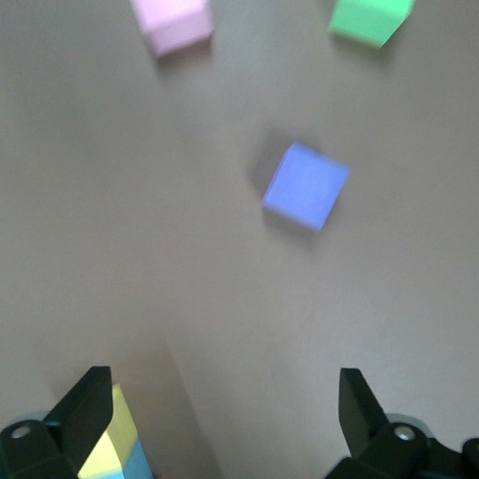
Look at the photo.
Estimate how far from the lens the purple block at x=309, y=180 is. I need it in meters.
Around 0.357 m.
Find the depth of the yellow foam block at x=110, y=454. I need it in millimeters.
387 mm from the camera.
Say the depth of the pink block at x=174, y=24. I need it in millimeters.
I'd say 353 mm.
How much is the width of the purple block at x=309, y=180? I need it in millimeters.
Roughly 60 mm.
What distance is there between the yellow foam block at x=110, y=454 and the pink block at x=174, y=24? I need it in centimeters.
Roughly 42.2 cm.
